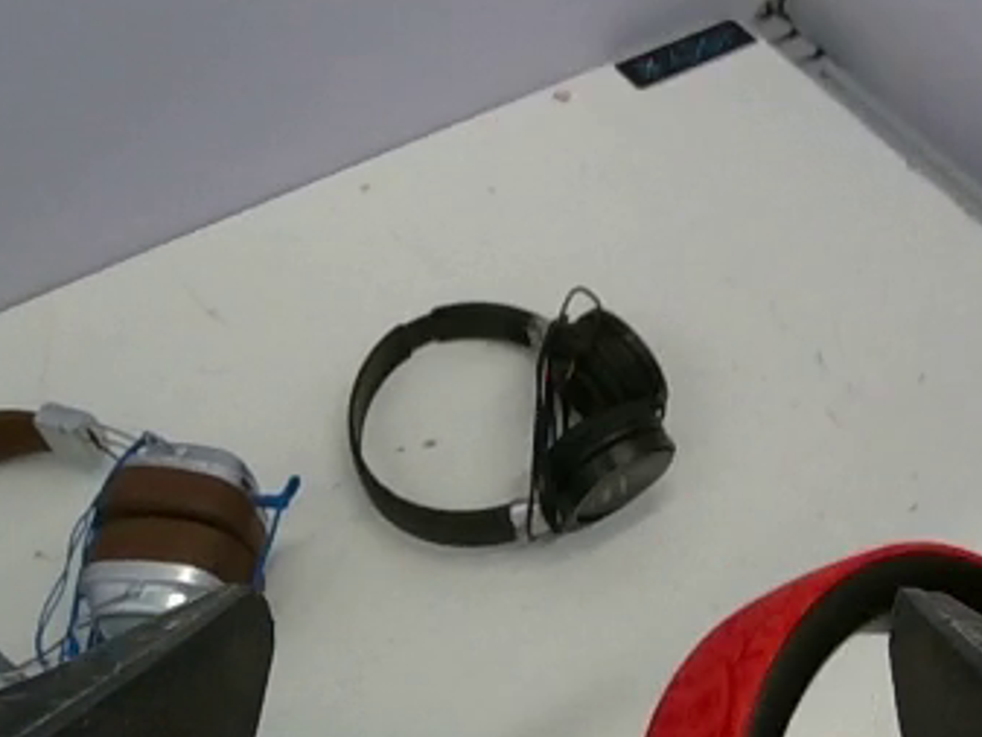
If objects were handed over in order from the top of the image to the bottom, which of the headphones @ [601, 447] or the red-edged black headband would be handed over last?
A: the headphones
B: the red-edged black headband
Answer:
B
With y measured upward from the image's bottom edge, is the y of the headphones greater than the y of the red-edged black headband?
A: no
B: yes
Answer:
B
With equal real widths, which would appear wider in the image: the headphones or the red-edged black headband?
A: the red-edged black headband
B: the headphones
Answer:
A
Suppose a radar at the camera lens pinged once. Would the echo off the red-edged black headband arrive after the echo off the headphones?
A: yes
B: no
Answer:
B
